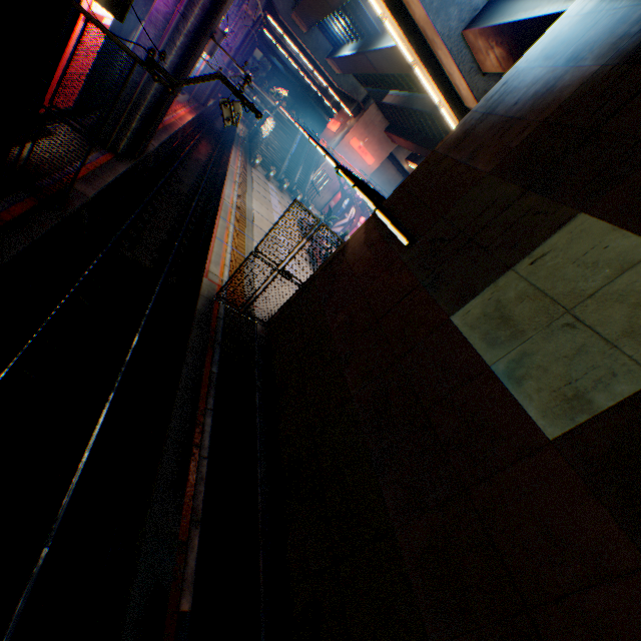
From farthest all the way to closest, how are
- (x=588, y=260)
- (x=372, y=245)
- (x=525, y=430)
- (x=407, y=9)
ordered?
(x=407, y=9), (x=372, y=245), (x=588, y=260), (x=525, y=430)

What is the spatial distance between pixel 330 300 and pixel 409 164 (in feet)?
147

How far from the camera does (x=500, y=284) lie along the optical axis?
255 inches

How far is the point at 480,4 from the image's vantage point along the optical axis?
13297mm

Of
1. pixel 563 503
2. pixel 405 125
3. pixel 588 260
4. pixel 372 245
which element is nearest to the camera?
pixel 563 503

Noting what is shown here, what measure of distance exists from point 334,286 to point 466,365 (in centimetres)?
595

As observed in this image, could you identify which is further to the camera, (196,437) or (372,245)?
(372,245)

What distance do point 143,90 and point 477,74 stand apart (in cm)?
1486

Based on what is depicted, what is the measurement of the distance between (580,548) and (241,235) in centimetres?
1878

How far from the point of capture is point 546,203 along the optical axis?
659cm

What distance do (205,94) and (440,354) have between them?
4599 cm

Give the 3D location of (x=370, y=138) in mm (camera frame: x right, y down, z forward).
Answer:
(6884, -25240, 44500)

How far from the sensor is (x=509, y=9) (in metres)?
11.7

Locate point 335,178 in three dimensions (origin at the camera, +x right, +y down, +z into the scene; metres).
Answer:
(2.12, -20.73, 46.88)

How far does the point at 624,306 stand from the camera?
4762mm

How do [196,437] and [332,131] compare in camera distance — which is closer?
[196,437]

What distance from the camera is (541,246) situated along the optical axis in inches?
244

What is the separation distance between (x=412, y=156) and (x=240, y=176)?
94.3 feet

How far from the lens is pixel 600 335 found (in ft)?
15.8

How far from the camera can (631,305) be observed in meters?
4.70

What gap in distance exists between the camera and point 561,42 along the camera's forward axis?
8.64 meters

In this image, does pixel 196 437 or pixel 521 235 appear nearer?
pixel 521 235

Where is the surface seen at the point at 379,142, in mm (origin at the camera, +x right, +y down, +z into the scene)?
(8227, -24961, 45000)
